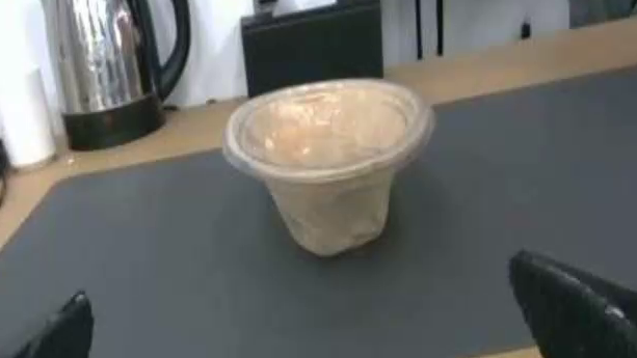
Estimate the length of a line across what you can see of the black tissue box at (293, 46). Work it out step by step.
Physical span ≈ 19.5 cm
Edge pixels: (244, 54), (380, 34)
Span in the image = √((380 - 244)² + (54 - 34)²) = 137 px
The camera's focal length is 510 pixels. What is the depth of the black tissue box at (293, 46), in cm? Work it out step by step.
Depth = focal length · physical span / span in the image = 510 · 19.5 / 137 = 72.6 cm
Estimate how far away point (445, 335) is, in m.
0.27
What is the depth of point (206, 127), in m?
0.73
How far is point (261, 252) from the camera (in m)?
0.39
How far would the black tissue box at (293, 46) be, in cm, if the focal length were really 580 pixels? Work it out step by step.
Depth = focal length · physical span / span in the image = 580 · 19.5 / 137 = 82.6 cm
